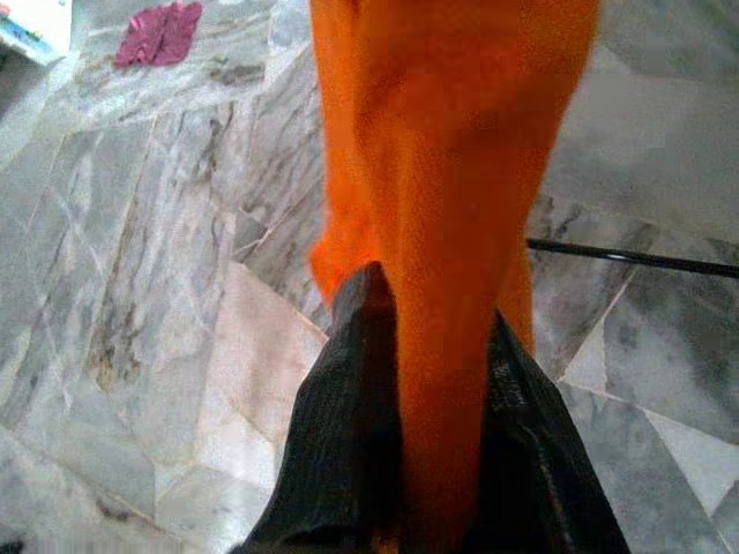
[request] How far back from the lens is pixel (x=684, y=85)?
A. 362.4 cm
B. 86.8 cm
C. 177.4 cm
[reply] B
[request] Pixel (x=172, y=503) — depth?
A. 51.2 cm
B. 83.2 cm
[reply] B
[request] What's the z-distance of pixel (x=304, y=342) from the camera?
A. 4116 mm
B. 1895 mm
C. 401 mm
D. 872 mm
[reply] D
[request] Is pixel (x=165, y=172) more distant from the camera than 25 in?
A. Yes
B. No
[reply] A
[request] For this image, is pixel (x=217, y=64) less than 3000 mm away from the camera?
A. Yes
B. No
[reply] A
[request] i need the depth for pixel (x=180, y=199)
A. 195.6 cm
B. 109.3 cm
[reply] B
